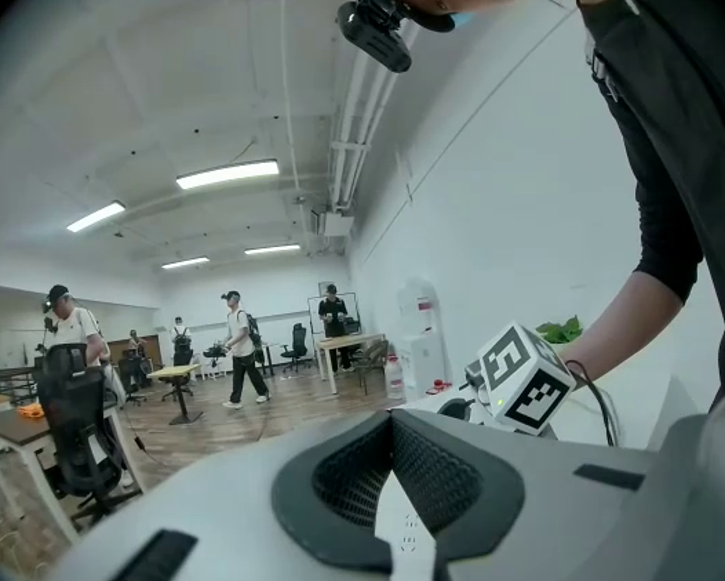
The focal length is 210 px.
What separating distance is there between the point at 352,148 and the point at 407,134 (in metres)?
0.56

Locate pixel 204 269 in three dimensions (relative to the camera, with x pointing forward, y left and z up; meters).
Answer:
(5.054, 4.261, 0.623)

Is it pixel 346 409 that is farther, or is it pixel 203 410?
pixel 203 410

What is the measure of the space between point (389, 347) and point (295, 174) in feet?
9.20

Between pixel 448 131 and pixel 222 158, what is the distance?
9.749 feet

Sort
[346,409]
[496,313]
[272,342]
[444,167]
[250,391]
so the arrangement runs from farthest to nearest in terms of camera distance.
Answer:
[272,342], [250,391], [346,409], [444,167], [496,313]

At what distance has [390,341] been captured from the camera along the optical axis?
10.099 feet

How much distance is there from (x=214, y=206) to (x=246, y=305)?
2.71 m

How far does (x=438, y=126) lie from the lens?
4.381 ft

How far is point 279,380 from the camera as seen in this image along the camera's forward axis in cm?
401.7

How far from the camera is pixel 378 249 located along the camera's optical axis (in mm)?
3099

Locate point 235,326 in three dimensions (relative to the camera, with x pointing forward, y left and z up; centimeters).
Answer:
(289.9, 192.1, -50.3)

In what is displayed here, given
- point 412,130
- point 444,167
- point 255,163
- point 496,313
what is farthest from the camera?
point 255,163

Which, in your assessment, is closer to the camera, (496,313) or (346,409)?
(496,313)

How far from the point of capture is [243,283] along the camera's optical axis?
526.7 cm

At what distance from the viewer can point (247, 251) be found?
14.173 ft

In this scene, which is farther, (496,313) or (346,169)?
(346,169)

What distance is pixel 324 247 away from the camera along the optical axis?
18.120 ft

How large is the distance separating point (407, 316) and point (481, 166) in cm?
125.8

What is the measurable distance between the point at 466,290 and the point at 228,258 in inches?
222.89

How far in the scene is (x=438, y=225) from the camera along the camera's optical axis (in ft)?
5.12

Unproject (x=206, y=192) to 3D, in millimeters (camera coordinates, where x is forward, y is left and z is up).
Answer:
(2899, 2542, 1610)

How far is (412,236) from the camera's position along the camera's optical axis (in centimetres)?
201.2
